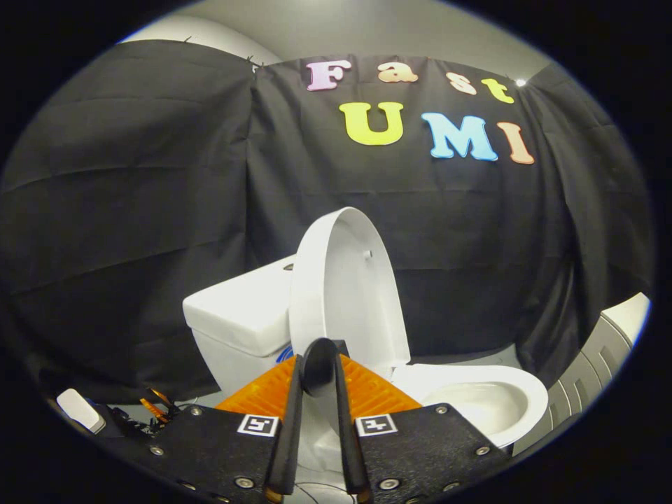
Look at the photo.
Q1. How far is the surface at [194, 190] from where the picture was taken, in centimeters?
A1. The camera is 66.9 cm from the surface at [194, 190].

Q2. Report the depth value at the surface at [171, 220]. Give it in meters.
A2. Looks like 0.604 m.

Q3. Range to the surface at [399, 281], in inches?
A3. The camera is 36.0 in from the surface at [399, 281].

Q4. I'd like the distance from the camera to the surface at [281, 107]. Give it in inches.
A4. I'd estimate 32.4 in.

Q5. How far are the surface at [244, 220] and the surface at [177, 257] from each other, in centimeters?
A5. 33.4 cm or so.

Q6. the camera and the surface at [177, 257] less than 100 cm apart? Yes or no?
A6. yes

